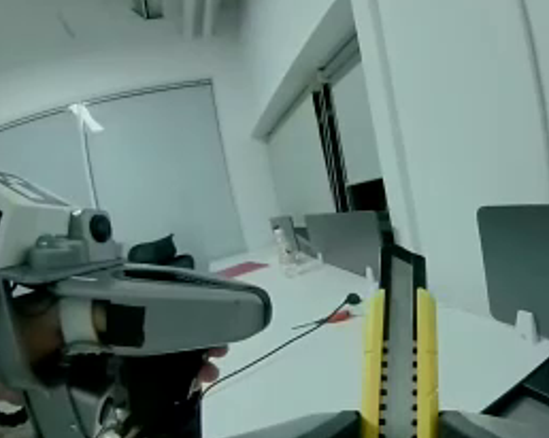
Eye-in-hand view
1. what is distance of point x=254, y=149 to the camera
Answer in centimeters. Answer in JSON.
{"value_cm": 312}
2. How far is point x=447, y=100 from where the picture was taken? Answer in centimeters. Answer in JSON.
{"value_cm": 68}
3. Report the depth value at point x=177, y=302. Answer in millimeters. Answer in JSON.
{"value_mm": 159}
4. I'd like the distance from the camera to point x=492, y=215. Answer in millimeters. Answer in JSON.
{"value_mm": 467}
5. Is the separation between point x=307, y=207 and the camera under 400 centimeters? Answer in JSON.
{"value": true}
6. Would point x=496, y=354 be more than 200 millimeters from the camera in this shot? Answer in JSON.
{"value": true}
